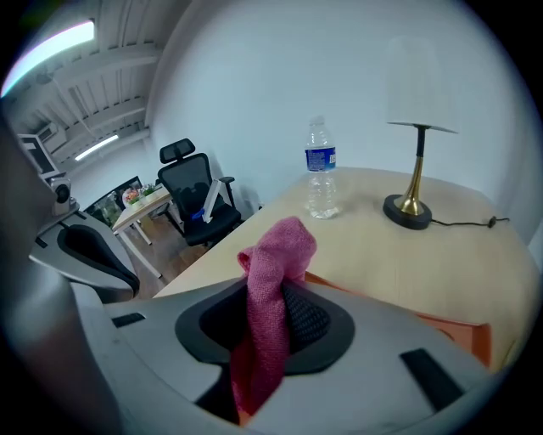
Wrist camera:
(1) Is the spot at pixel (357,131) farther from the camera than the spot at pixel (342,262)?
Solution: yes
(2) nearer the camera? the spot at pixel (370,115) or the spot at pixel (338,131)
Solution: the spot at pixel (370,115)
(3) Estimate the camera's range to the spot at pixel (234,200). Use cm. Roughly is fine.
Solution: 142 cm
